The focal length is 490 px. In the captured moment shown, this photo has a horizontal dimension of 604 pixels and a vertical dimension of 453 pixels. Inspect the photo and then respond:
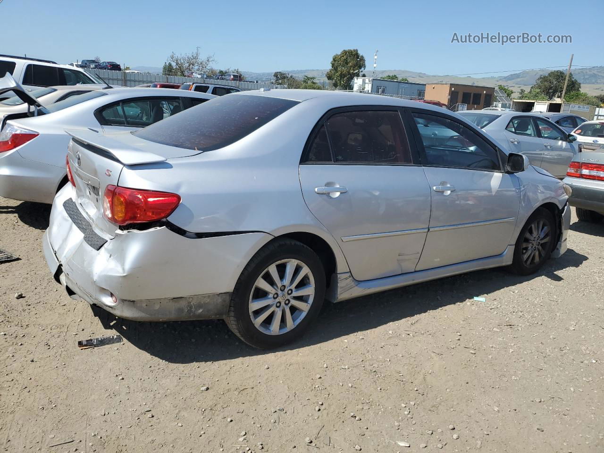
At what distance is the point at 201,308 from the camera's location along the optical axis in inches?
115

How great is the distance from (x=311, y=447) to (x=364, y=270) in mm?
1435

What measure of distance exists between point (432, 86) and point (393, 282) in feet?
225

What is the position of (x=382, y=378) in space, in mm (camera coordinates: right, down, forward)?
(514, 970, 3133)

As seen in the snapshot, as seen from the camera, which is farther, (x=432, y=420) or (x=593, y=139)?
(x=593, y=139)

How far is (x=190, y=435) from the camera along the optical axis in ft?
8.25

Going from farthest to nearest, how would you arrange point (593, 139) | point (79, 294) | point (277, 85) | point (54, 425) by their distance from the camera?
point (277, 85) → point (593, 139) → point (79, 294) → point (54, 425)

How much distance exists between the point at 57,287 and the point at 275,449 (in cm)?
248

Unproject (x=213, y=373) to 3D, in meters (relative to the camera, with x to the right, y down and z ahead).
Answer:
(-0.55, 0.91, 3.04)

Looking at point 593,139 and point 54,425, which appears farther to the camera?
point 593,139

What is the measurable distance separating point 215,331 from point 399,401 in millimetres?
1368

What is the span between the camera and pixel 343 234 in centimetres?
337

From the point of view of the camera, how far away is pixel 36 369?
9.64 ft

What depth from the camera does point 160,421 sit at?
2.60m

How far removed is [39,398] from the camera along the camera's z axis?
8.83ft

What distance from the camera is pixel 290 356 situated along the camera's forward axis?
3273 mm

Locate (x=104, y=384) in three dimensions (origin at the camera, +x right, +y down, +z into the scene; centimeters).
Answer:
(-115, 92, 285)

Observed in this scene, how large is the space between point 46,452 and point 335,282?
1.98 m

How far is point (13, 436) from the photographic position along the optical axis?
2414 mm

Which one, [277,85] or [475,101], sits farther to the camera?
[475,101]

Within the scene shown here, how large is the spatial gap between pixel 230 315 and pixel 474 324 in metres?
2.07

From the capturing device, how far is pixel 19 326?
3.38 m

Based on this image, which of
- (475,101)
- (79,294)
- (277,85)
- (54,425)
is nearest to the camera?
(54,425)
